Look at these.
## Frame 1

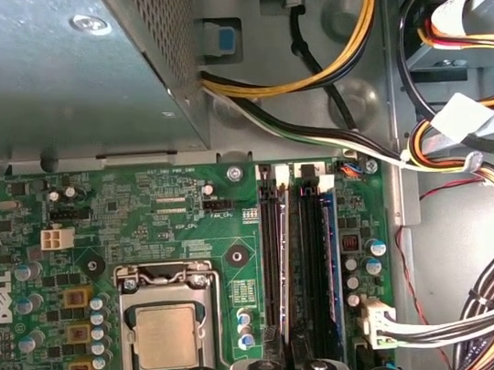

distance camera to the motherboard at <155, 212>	7.6 in.
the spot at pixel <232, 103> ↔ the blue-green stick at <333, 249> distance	3.5 in.
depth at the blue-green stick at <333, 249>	6.4 in.
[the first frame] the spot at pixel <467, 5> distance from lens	5.5 in.
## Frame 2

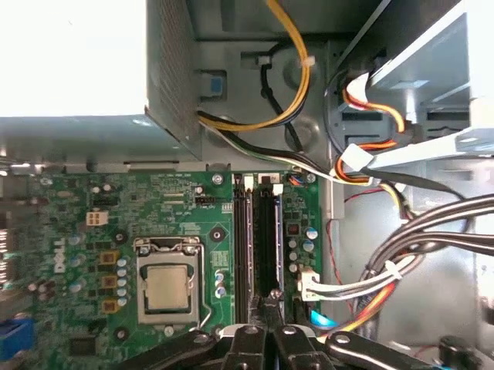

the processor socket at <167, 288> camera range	9.1 in.
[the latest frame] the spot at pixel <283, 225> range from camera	9.3 in.
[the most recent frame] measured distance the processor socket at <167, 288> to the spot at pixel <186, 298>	0.7 in.
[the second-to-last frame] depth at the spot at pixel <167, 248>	7.5 in.
